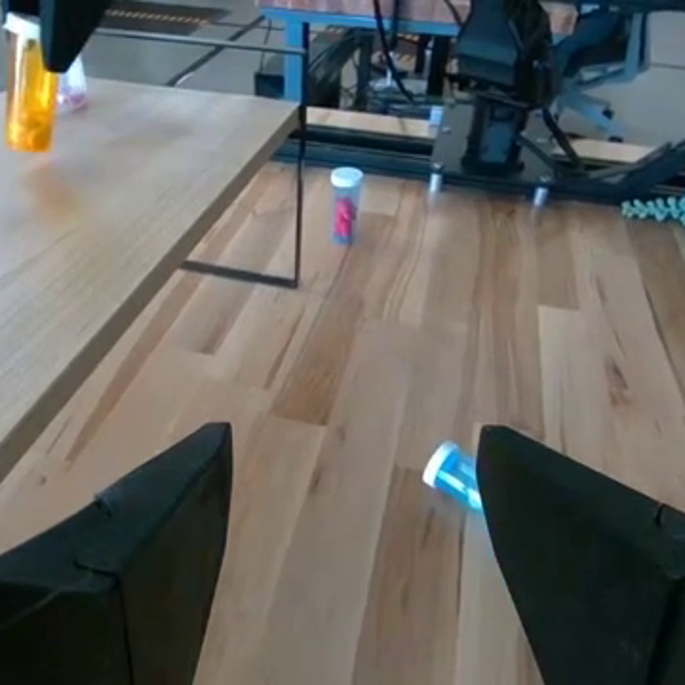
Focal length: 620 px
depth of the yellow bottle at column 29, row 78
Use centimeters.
approx. 29 centimeters
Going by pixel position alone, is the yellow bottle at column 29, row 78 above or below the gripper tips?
above
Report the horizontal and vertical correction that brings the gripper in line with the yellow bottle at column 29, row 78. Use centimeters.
14 centimeters to the left / 8 centimeters up
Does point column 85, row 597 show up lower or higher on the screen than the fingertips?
lower
